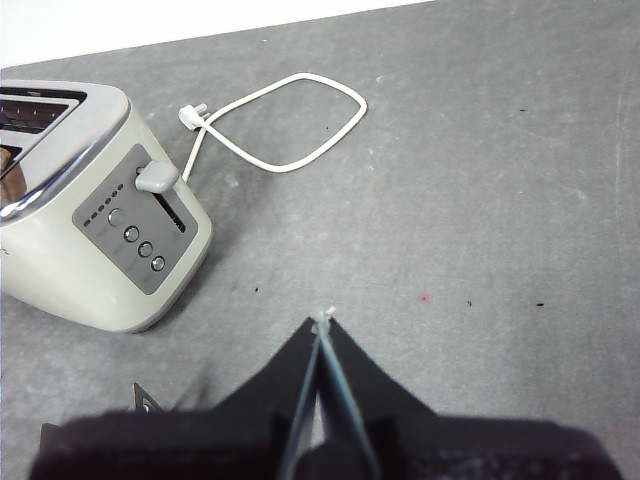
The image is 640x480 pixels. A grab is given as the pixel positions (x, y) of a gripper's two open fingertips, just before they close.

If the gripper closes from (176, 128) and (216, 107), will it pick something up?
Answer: Yes

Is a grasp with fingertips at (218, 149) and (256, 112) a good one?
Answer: No

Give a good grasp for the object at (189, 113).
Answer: [[174, 127], [216, 112]]

